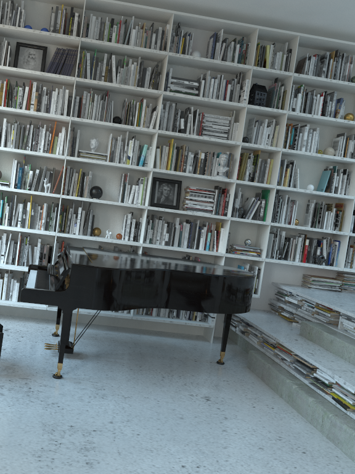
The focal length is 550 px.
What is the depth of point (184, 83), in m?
5.429
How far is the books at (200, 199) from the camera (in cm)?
555.4
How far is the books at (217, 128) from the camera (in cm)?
551.6
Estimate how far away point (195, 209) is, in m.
5.564
